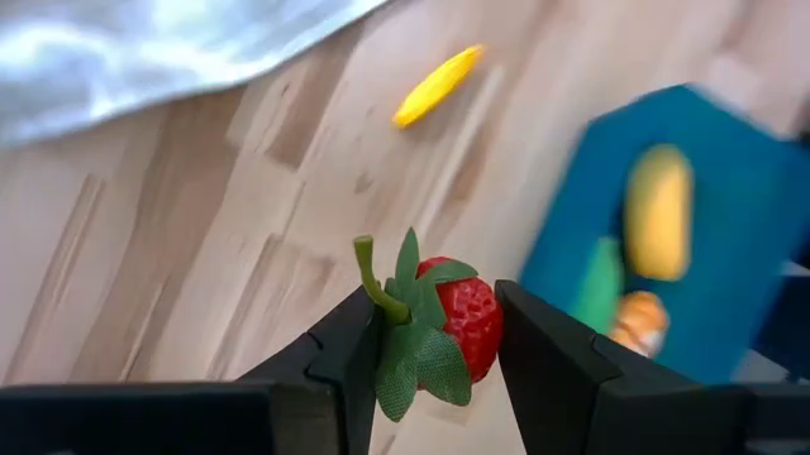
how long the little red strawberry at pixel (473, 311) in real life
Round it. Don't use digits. two centimetres
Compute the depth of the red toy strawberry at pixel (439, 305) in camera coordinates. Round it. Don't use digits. nine centimetres
